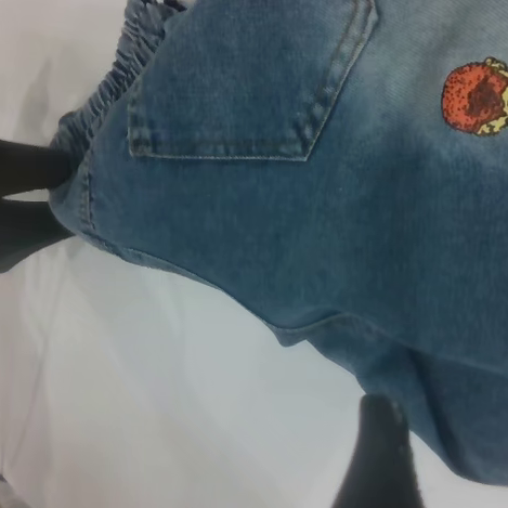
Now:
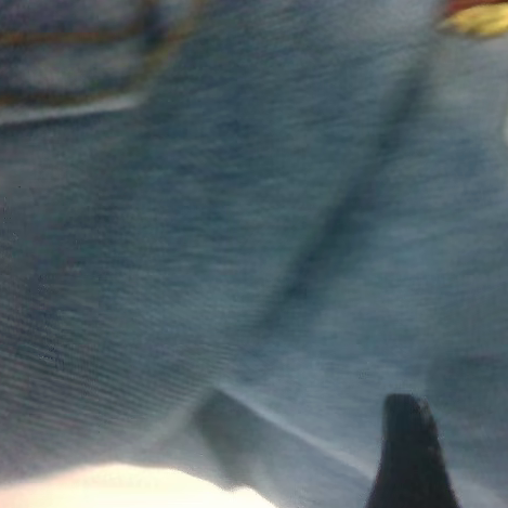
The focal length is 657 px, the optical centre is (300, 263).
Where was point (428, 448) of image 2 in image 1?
on the gripper
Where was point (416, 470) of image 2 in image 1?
on the gripper
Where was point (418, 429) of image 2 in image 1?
on the gripper
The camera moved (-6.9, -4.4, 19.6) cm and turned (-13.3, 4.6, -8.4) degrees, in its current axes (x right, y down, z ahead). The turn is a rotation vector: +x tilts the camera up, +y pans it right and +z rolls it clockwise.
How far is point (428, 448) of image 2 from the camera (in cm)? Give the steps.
Same point in image 1: it moves with the camera, so can't triangulate
Depth by eye ≈ 10.3 cm
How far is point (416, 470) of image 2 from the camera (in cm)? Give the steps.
Same point in image 1: it moves with the camera, so can't triangulate
Depth by eye ≈ 9.6 cm
